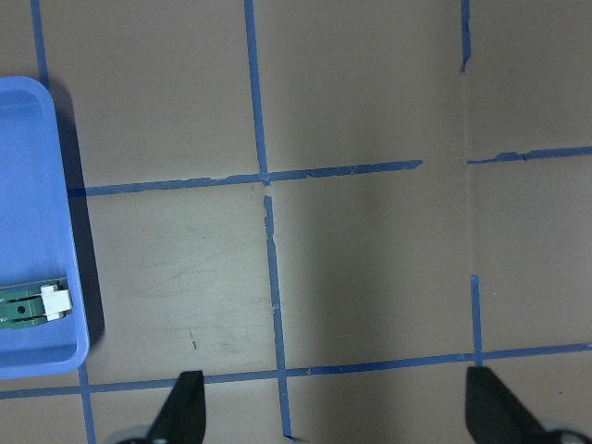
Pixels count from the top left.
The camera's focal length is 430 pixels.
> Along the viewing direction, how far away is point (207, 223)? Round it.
0.51 m.
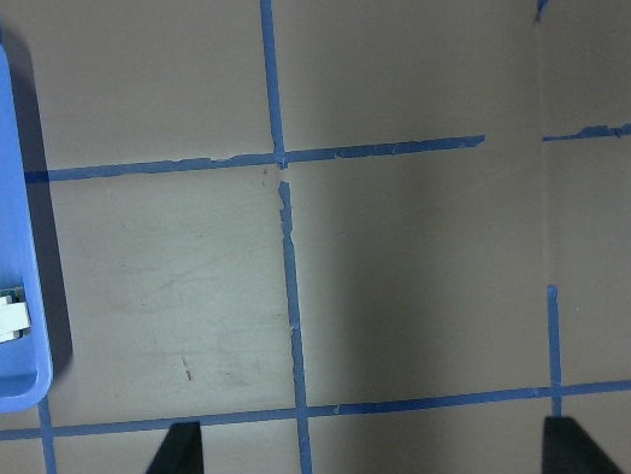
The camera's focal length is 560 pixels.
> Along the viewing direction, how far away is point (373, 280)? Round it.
0.52 m.
